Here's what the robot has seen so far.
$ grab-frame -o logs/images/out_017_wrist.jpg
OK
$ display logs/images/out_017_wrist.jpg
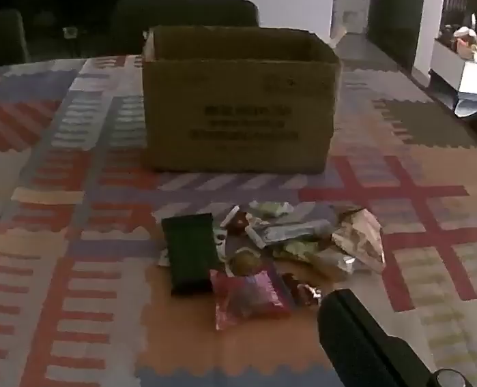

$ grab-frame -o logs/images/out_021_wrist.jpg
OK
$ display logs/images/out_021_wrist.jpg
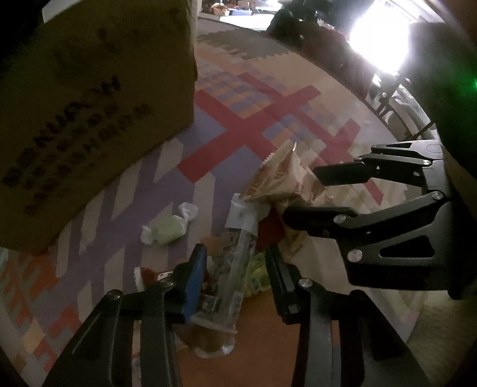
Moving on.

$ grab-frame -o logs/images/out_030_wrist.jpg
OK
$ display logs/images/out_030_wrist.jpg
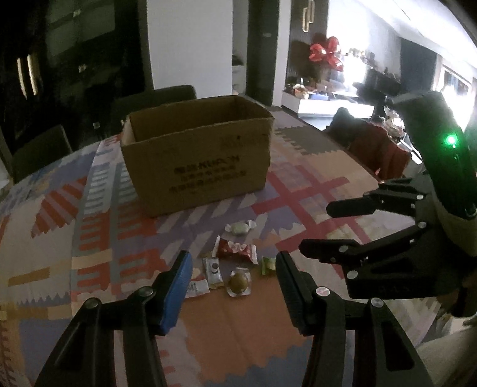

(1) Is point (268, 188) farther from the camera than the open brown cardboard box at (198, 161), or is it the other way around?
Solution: Point (268, 188)
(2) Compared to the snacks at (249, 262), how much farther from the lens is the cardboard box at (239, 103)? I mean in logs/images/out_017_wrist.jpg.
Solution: 68 millimeters
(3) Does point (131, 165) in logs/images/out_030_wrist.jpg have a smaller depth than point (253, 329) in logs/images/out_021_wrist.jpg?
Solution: No
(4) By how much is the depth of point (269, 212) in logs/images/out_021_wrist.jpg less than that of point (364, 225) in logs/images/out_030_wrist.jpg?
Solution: 166 millimeters
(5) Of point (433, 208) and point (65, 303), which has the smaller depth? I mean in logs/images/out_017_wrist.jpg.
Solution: Point (65, 303)
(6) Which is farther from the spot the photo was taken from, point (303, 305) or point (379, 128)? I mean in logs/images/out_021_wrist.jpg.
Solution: Point (379, 128)
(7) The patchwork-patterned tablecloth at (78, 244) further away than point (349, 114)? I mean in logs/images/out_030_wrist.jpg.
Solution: No
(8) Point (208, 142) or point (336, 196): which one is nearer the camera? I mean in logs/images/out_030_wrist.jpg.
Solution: Point (208, 142)
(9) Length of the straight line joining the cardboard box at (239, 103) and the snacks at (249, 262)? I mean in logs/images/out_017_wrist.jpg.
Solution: 184 millimeters
